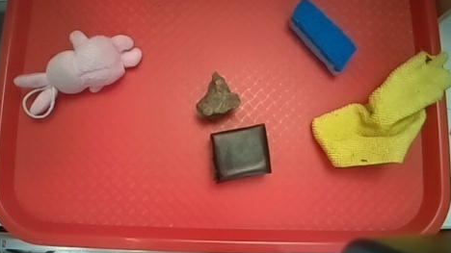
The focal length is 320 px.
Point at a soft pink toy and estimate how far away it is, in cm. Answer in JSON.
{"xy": [98, 58], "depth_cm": 25.3}
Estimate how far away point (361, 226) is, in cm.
28.6
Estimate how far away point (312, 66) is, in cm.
29.5
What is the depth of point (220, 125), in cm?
28.6
